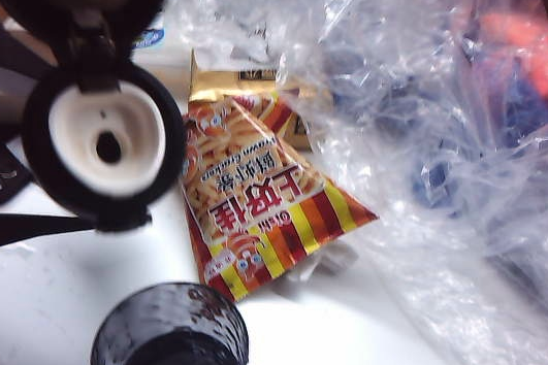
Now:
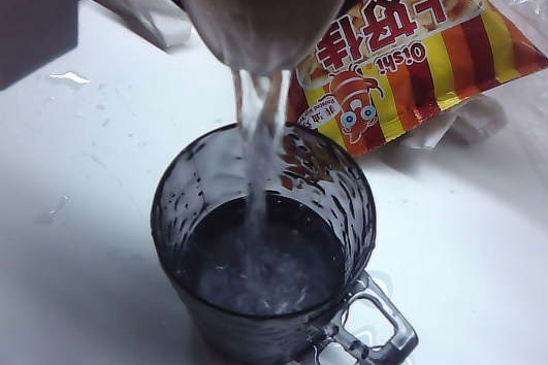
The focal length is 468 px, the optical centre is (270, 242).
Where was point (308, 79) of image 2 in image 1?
[210, 239]
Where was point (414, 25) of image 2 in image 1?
[280, 199]
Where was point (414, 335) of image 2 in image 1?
out of view
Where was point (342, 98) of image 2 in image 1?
[236, 250]
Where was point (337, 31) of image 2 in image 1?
[228, 206]
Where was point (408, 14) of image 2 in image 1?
[275, 193]
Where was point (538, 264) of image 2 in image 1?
[393, 360]
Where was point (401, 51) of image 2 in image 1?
[274, 216]
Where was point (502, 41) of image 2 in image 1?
[341, 206]
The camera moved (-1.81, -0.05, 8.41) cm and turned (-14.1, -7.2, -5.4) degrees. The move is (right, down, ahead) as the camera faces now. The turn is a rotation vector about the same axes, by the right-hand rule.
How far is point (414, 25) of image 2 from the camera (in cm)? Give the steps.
Match in image 1: (280, 199)
Lens distortion: small
With the camera's turn undone = (280, 199) rotated by (14.1, 7.2, 5.4) degrees = (352, 81)
Disparity in x = 352 - 414 = -62 px
Pixels from centre = 352 - 270 = 82 px
Depth = (focal length × move right - pixels from centre × move ahead) / disparity = (468 × (-1.81) - 82 × 8.41) / (-62) = (-847.08 - 689.62) / (-62) = -1536.7 / (-62) = 24.8 cm
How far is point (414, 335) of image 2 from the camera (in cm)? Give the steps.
Match in image 1: out of view, so can't triangulate
Estimated depth ≈ 15.9 cm
